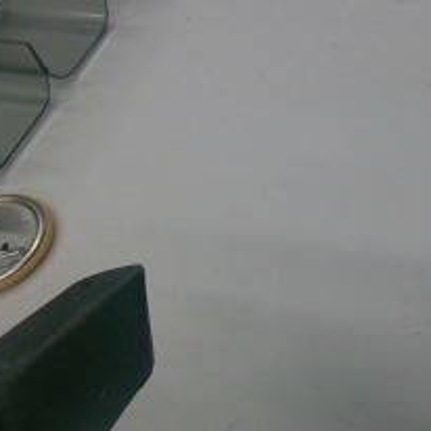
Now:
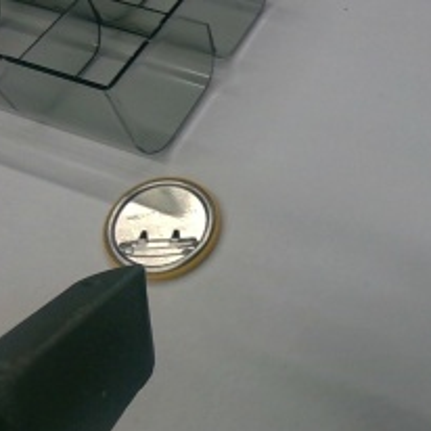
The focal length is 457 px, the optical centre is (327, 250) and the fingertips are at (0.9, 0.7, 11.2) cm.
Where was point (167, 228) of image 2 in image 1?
out of view
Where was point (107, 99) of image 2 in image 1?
out of view
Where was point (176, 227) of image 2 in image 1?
[5, 240]
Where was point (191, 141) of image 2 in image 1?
[31, 160]
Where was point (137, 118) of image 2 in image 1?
out of view
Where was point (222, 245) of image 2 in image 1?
[55, 252]
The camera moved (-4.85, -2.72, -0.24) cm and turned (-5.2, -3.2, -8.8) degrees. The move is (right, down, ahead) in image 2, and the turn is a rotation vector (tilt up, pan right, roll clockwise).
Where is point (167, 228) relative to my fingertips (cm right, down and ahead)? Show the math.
Match in image 1: out of view, so can't triangulate
Depth ~ 17.3 cm
Right of the camera = (x - centre x) * depth / focal length = (167 - 327) * 17.3 / 457 = -6.1 cm
Down from the camera = (y - centre y) * depth / focal length = (228 - 250) * 17.3 / 457 = -0.8 cm
From the fingertips = (right, down, depth) - fingertips = (-6.1, -0.8, 17.3) - (0.9, 0.7, 11.2) = (-7.0, -1.5, 6.1) cm
Between the fingers? no
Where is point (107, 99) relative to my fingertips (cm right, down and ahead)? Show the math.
Match in image 1: out of view, so can't triangulate
Depth ~ 15.2 cm
Right of the camera = (x - centre x) * depth / focal length = (107 - 327) * 15.2 / 457 = -7.3 cm
Down from the camera = (y - centre y) * depth / focal length = (99 - 250) * 15.2 / 457 = -5.0 cm
From the fingertips = (right, down, depth) - fingertips = (-7.3, -5.0, 15.2) - (0.9, 0.7, 11.2) = (-8.2, -5.7, 4.0) cm
Between the fingers? no
